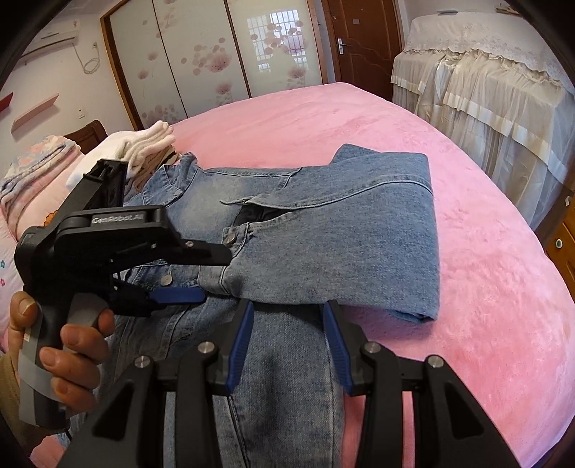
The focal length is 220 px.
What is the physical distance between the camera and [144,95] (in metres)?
1.53

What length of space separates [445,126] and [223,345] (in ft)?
4.07

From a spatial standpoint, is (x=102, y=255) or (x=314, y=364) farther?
(x=314, y=364)

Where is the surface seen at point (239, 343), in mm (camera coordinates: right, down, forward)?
(-20, 39, 84)

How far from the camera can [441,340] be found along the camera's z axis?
0.427 ft

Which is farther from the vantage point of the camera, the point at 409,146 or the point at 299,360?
the point at 409,146

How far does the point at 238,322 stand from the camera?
0.313ft

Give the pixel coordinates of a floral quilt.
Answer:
(32,169)

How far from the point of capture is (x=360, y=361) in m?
0.07

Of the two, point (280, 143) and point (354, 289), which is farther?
point (280, 143)

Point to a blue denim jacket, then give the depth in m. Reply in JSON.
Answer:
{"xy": [323, 230], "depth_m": 0.180}

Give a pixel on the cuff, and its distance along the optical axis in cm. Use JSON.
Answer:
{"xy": [212, 277], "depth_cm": 20.5}

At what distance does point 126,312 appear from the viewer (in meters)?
0.16

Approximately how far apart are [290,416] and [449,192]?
32.0 cm

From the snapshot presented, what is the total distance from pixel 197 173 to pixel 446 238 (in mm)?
430

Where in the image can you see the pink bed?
[485,288]

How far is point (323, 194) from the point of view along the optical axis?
21.1 cm

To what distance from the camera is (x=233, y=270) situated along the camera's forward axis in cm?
20.2

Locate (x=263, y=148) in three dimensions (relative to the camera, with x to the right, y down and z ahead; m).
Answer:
(-0.051, -0.218, 0.444)

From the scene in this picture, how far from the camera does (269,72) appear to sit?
1517mm

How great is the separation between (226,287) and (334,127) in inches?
17.63
